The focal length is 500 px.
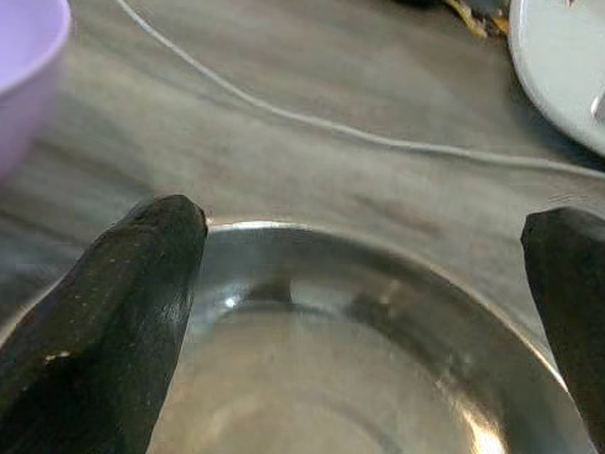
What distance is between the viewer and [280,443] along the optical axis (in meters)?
0.135

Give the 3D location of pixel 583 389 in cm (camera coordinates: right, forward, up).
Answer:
(4.5, 8.0, -2.6)

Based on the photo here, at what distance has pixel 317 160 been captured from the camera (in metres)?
0.232

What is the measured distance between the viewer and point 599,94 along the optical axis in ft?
0.938

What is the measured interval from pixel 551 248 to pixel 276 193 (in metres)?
0.131

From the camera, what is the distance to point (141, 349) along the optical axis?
71 millimetres

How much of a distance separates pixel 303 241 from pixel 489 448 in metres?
0.078

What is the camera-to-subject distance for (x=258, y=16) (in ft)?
1.083

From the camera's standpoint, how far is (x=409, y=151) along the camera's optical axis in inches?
10.29

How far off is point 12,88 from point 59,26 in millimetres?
37

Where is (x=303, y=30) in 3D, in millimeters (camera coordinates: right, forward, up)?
(1, 335, 135)

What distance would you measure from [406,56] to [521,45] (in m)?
0.085

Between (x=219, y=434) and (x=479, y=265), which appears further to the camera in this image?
(x=479, y=265)

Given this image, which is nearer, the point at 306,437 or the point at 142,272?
the point at 142,272

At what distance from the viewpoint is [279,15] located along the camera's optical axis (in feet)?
1.120

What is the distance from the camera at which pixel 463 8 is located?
0.459 m

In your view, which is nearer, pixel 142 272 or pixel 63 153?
pixel 142 272

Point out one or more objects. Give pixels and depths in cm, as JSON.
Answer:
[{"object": "steel bowl", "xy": [337, 404], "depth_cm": 14.2}]
